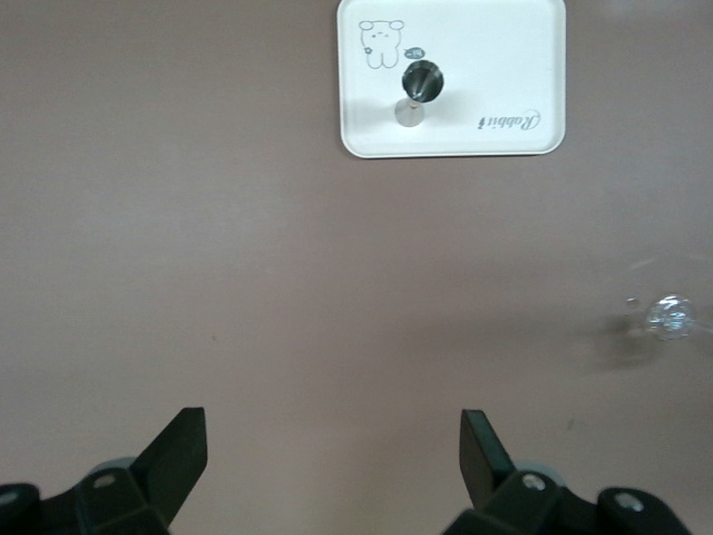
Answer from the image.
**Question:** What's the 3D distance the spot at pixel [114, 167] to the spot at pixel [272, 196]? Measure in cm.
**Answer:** About 21.8 centimetres apart.

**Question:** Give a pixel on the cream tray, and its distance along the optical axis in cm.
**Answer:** [490, 45], 58.5 centimetres

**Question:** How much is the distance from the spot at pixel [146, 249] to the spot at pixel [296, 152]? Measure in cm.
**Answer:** It comes to 24.7 centimetres.

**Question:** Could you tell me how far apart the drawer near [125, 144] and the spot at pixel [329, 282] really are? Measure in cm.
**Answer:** This photo doesn't show any drawer.

